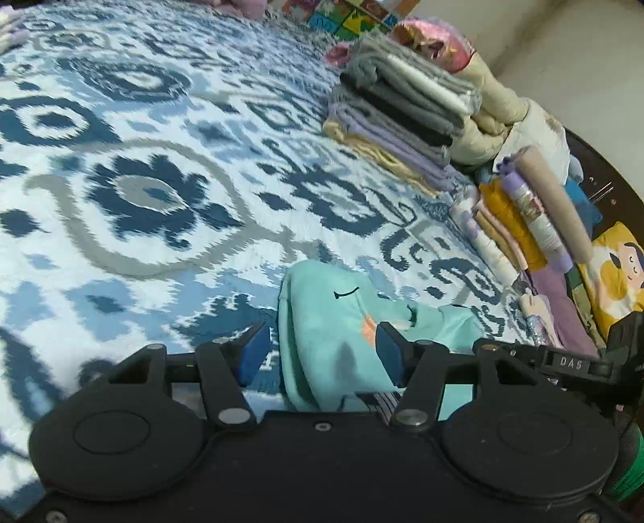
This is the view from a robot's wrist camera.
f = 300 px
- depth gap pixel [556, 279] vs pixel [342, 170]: 25.1cm
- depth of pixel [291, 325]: 19.1cm
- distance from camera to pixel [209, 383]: 7.0cm
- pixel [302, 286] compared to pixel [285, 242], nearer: pixel [302, 286]
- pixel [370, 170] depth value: 45.6cm
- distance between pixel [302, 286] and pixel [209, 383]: 13.9cm
